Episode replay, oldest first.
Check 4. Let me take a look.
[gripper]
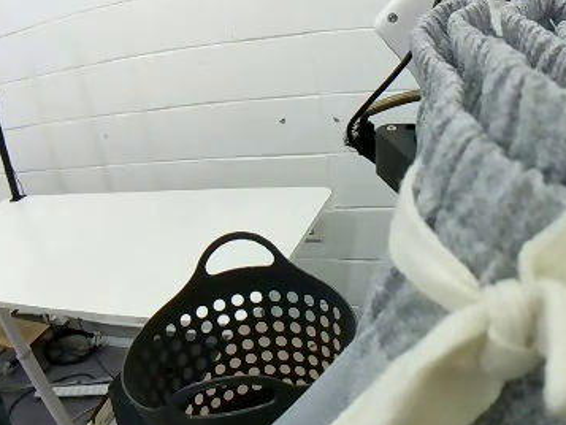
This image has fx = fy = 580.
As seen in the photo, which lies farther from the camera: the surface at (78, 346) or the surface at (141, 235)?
the surface at (78, 346)

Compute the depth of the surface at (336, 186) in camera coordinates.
around 1.79 meters

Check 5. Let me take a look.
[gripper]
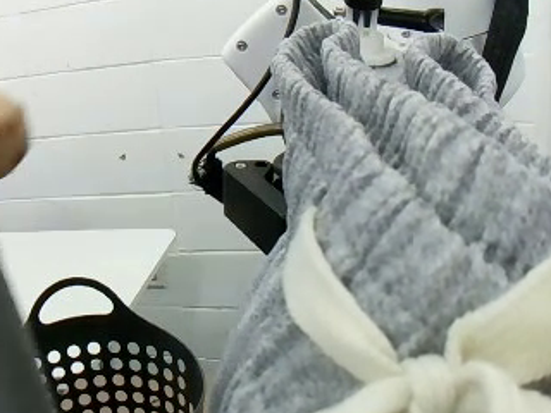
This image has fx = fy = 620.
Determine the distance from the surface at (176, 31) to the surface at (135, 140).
around 0.33 meters

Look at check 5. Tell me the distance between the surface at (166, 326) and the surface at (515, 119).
around 1.21 meters

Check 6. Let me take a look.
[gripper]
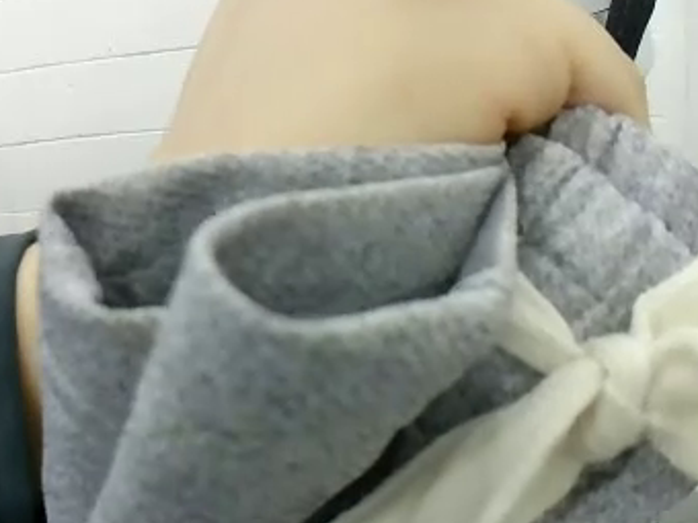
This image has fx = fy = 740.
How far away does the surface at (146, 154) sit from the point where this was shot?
around 1.72 meters

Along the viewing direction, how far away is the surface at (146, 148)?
around 1.71 meters

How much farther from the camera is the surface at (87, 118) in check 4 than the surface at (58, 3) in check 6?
0.39 meters

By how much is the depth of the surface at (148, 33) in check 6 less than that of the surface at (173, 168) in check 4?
0.34 meters

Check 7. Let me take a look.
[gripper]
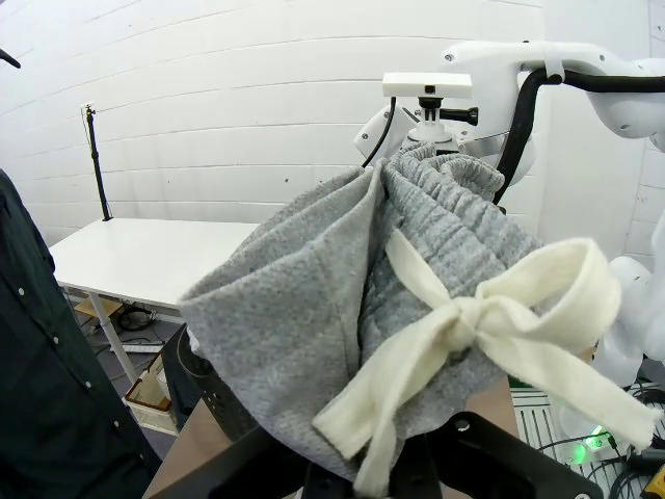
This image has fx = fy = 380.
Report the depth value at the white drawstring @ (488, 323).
around 0.08 meters

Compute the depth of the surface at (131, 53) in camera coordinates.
around 1.54 meters

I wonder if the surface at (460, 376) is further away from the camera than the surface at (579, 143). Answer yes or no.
no

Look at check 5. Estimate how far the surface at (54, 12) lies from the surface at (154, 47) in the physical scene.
around 0.30 meters

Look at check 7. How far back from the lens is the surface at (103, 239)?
around 1.36 meters

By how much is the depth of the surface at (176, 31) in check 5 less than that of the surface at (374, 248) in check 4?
0.24 meters

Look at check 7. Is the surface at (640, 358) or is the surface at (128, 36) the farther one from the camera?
the surface at (128, 36)

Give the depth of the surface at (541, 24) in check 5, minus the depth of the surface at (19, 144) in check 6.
-0.24 meters

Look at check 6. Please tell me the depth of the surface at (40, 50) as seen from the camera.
around 1.63 meters

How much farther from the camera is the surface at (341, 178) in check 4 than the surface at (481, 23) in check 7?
0.50 meters

